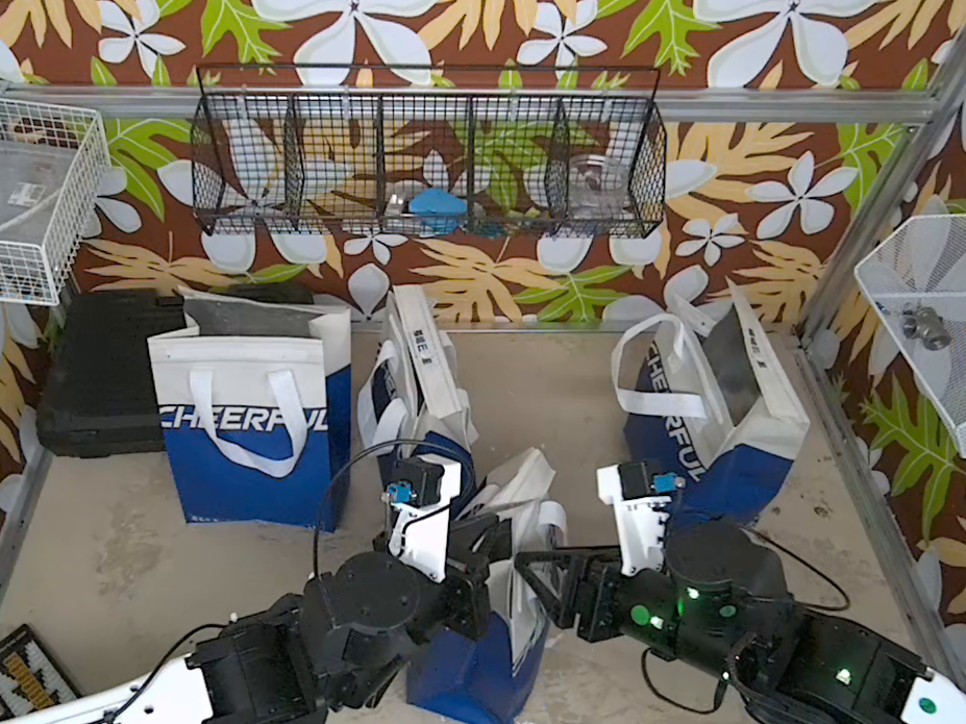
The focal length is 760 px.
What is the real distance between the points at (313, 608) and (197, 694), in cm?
9.9
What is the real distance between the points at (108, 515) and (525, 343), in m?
0.67
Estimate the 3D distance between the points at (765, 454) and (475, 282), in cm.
51.9
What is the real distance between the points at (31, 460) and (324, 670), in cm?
80.5
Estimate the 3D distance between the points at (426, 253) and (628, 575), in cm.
67.6
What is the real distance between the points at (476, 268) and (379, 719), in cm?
66.6
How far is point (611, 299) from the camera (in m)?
1.23
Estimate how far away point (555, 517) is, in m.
0.76
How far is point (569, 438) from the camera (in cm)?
109.7
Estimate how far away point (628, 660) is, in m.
0.90
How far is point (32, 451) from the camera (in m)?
1.13
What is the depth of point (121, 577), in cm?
96.0
